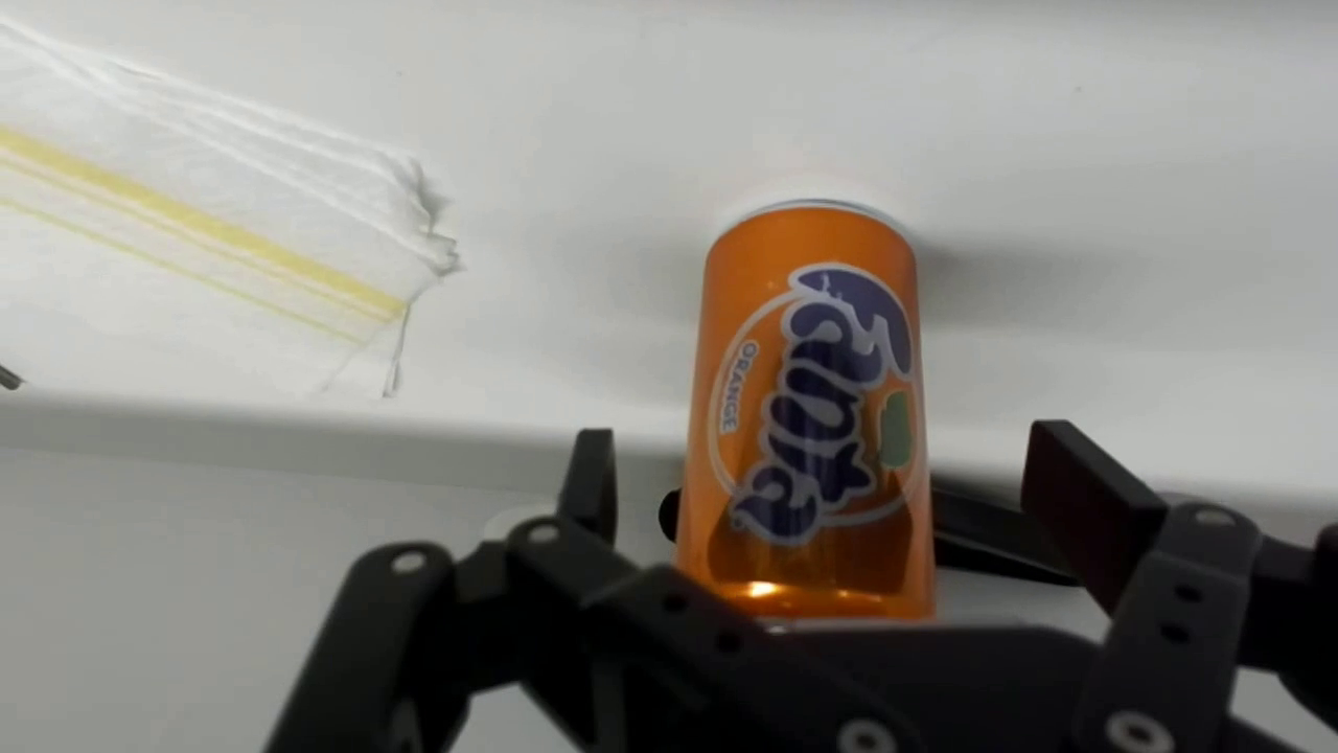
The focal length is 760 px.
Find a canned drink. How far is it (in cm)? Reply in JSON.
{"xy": [820, 397], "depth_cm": 16.7}
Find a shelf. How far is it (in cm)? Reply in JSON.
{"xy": [585, 293], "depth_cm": 23.8}
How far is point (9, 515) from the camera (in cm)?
42.8
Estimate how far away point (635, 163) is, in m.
0.185
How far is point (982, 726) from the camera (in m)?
0.079
